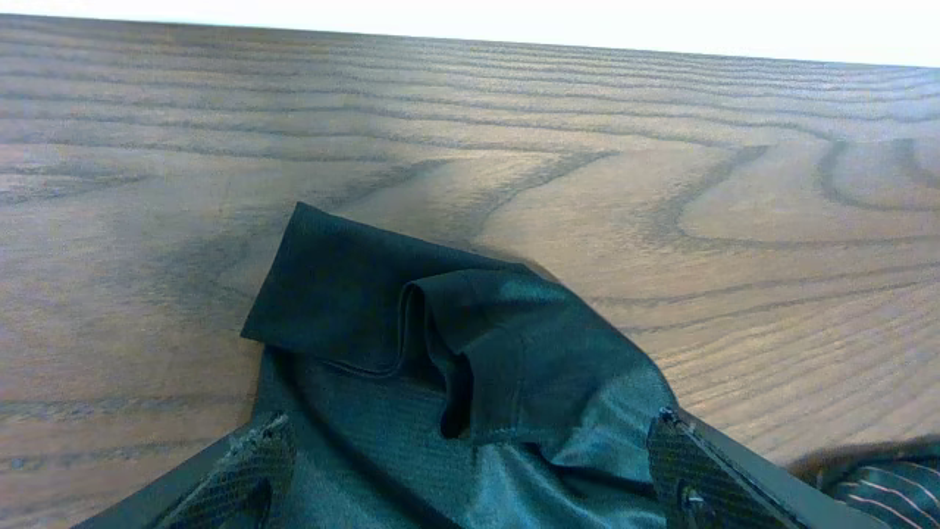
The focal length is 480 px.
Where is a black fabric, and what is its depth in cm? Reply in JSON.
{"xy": [472, 398], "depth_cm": 14.6}
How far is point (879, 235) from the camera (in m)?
0.289
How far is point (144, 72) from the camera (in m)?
0.170
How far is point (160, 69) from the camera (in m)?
0.172
